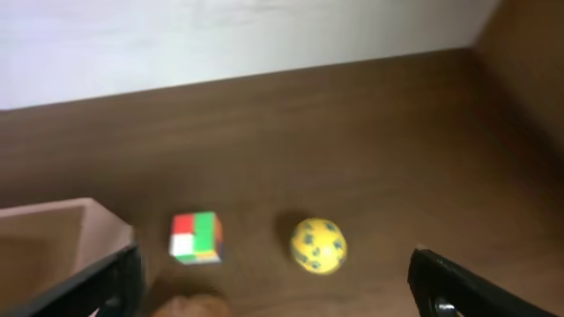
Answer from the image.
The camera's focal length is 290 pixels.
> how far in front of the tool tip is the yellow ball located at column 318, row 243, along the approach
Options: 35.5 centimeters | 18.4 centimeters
18.4 centimeters
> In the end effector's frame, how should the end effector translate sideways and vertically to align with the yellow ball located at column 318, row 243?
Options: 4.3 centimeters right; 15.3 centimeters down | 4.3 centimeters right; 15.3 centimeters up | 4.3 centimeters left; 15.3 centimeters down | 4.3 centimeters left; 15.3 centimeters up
4.3 centimeters right; 15.3 centimeters down
